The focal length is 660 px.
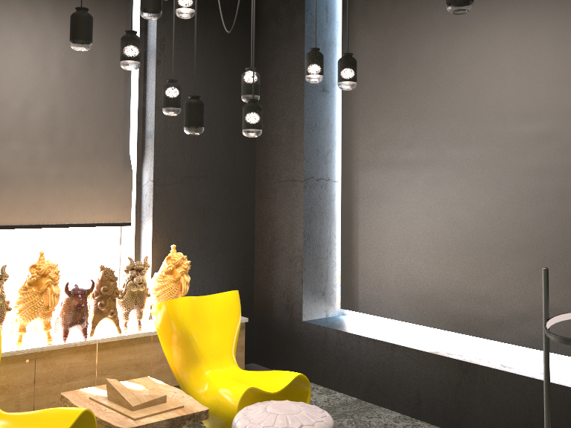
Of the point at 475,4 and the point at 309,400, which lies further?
the point at 475,4

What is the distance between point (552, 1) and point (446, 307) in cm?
236

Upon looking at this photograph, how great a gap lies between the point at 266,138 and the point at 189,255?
130cm

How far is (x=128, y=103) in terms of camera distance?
5.64 m

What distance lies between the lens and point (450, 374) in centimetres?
469

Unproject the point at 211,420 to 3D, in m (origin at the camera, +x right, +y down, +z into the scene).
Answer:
(-0.48, 1.31, 4.31)

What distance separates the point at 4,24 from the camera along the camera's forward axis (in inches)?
193

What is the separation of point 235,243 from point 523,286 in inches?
101

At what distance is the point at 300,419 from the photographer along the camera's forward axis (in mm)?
3742

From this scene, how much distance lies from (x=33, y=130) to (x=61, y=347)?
5.58 feet

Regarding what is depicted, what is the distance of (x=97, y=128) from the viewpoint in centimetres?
544

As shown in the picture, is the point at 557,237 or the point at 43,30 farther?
the point at 43,30

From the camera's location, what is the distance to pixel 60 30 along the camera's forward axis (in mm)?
5184

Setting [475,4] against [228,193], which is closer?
[475,4]

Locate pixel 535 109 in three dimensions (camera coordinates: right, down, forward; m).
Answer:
(1.73, -0.73, 4.60)

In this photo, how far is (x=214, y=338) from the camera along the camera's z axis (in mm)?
4704

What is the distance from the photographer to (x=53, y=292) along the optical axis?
178 inches

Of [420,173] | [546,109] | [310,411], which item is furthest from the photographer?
[420,173]

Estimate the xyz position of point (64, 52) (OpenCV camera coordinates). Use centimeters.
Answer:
(-181, -132, 522)

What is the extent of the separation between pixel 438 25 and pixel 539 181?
148 cm

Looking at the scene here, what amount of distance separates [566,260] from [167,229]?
3.11m

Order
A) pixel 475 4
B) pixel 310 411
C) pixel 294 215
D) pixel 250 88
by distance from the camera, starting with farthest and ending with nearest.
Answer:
pixel 294 215
pixel 475 4
pixel 250 88
pixel 310 411

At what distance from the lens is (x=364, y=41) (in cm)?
577
